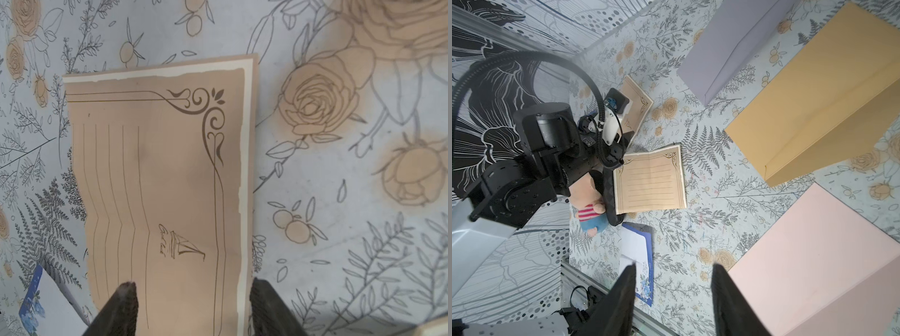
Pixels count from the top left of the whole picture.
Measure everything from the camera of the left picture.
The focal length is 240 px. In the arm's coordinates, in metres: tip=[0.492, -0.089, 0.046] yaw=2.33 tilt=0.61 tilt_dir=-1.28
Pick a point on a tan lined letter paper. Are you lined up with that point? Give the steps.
Tan lined letter paper: at (157, 179)
Where the gripper would land if lowered vertically: (226, 247)
Offset right in the picture ~ -0.042 m
Offset up in the picture ~ 0.026 m
Picture right, in the arm's axes = (cos(yaw), sin(yaw)) = (cos(2.33), sin(2.33)) = (-0.688, 0.725)
Picture up, in the arm's axes = (-sin(yaw), cos(yaw)) = (-0.725, -0.688)
Move = offset right * picture right + offset up * picture up = -0.042 * (-0.688, 0.725) + 0.026 * (-0.725, -0.688) = (0.010, -0.048) m
Goal = tip + move = (0.492, -0.089) + (0.010, -0.048) = (0.502, -0.137) m
Distance to move = sqrt(0.010**2 + (-0.048)**2) = 0.049 m
Lined up (within 0.02 m)? 0.049 >= 0.02, so no
